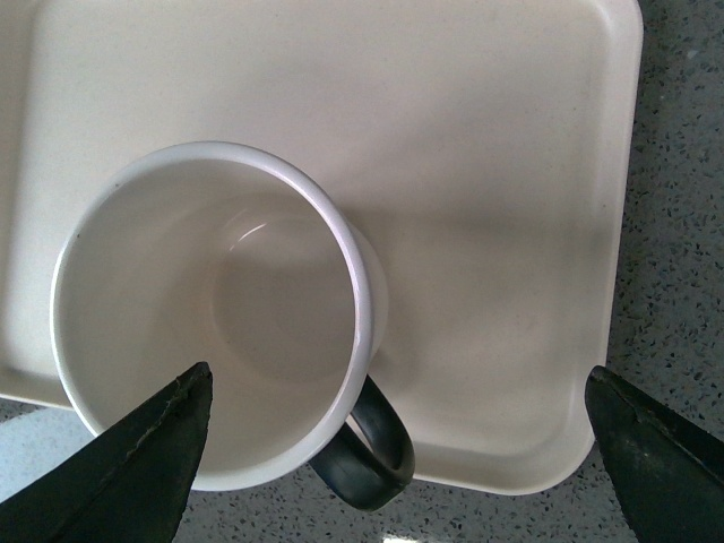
### Could you figure out which of the point at (131, 441) and the point at (310, 69) is farther away? Tell me briefly.
The point at (310, 69) is more distant.

### Could you figure out which of the point at (689, 515) and the point at (242, 285) is farther away? Tell me briefly.
The point at (242, 285) is more distant.

### For this image, determine the depth of the point at (313, 146). A rough figure will do. Tell me briefly.
Somewhere near 8in.

